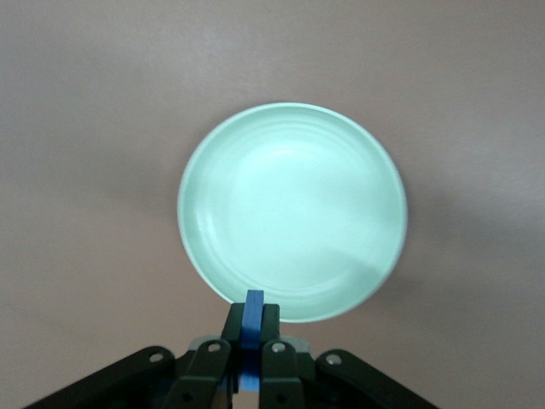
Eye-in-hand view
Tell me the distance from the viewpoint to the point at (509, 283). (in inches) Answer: Roughly 12.0 in from the viewpoint.
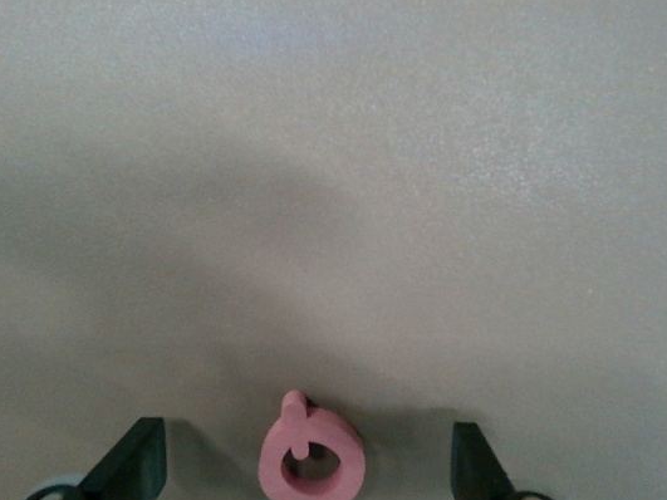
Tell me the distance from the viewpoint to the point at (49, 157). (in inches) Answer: Roughly 5.4 in from the viewpoint.
